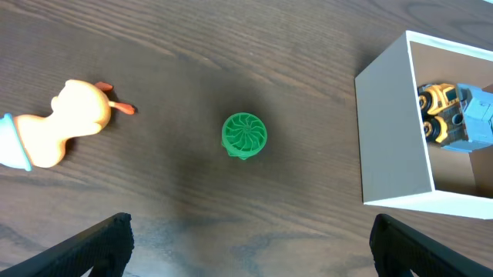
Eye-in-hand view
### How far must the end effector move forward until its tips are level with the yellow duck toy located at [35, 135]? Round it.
~13cm.

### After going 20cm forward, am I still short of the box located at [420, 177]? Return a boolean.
False

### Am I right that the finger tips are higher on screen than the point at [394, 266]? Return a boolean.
True.

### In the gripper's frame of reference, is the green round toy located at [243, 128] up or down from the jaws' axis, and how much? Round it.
4cm down.

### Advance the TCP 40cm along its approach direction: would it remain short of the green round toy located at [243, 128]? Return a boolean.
False

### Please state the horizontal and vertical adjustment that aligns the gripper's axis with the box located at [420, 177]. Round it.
16cm right and 6cm down.

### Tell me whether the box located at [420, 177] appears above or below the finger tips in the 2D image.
Above.

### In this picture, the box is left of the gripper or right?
Right.

